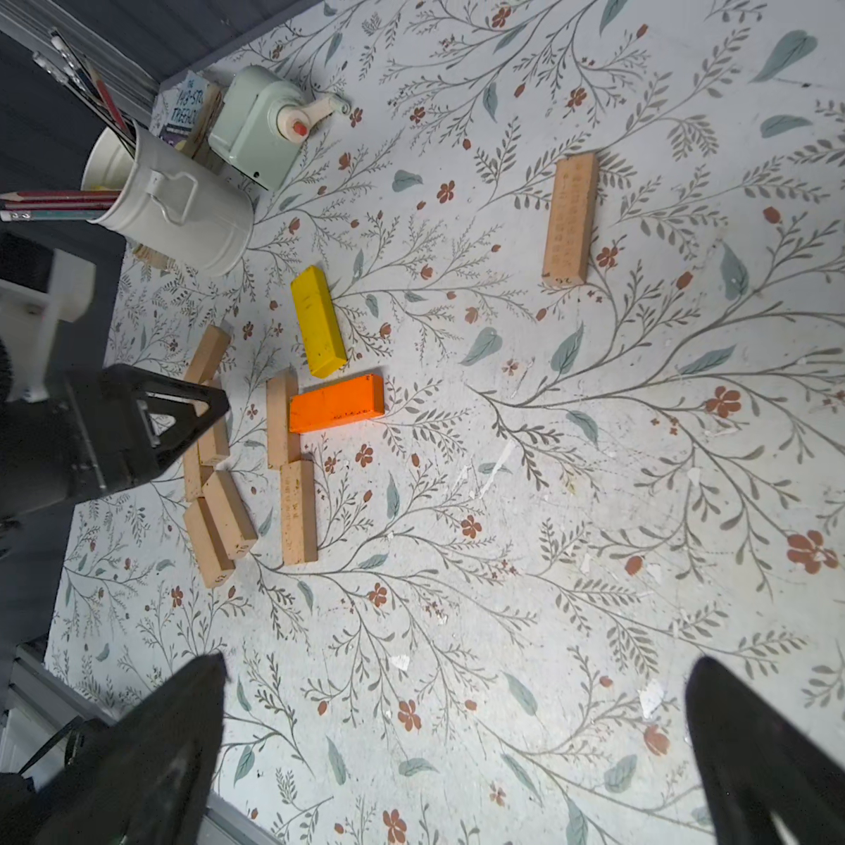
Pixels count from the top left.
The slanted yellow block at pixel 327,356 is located 32.2 cm from the end effector's fingertips.
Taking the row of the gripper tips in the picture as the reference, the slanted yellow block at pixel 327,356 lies above it.
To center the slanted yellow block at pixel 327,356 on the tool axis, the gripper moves 10.9 cm left and 4.5 cm down.
